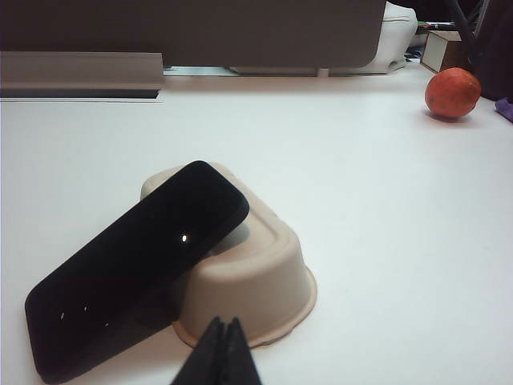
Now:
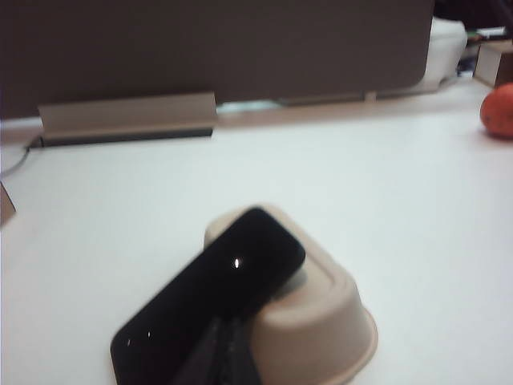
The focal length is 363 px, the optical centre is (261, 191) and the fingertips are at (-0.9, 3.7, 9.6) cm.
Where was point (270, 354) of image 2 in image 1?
[205, 308]
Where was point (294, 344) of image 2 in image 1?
[231, 296]
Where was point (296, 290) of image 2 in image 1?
[236, 244]
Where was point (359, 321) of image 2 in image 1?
[300, 276]
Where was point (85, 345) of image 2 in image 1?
out of view
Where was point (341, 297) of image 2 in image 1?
[283, 252]
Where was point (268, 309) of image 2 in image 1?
[204, 262]
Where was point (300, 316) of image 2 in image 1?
[239, 269]
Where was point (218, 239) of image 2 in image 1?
[155, 191]
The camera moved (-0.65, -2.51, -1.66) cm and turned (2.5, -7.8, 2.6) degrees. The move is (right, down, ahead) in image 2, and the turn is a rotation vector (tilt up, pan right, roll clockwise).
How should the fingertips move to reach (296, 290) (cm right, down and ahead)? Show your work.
Match in image 1: (236, 244)
Lens distortion: small
Corrected for the turn = (236, 244) rotated by (-2.5, 7.8, -2.6) degrees = (288, 260)
Disparity in y = 260 - 290 = -30 px
Pixels from centre = 260 - 191 = 69 px
Depth = (focal length * move down - pixels from centre * move ahead) / disparity = (363 * (-2.51) - 69 * (-1.66)) / (-30) = (-911.13 - (-114.54)) / (-30) = -796.59 / (-30) = 26.6 cm
Right of the camera = (x - centre x) * depth / focal length = (296 - 261) * 26.6 / 363 = 2.6 cm
Down from the camera = (y - centre y) * depth / focal length = (290 - 191) * 26.6 / 363 = 7.3 cm
Offset = (right, down, depth) - fingertips = (2.6, 7.3, 26.6) - (-0.9, 3.7, 9.6) = (3.5, 3.6, 17.0) cm
Is that point where the fingertips would close? no
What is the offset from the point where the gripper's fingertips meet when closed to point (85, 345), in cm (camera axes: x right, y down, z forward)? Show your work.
Match in image 1: out of view, so can't triangulate
Depth by eye ≈ 30.7 cm
Right of the camera ≈ -14.7 cm
Down from the camera ≈ 12.9 cm
Offset = (right, down, depth) - fingertips = (-14.7, 12.9, 30.7) - (-0.9, 3.7, 9.6) = (-13.8, 9.2, 21.1) cm
Is that point where the fingertips would close? no
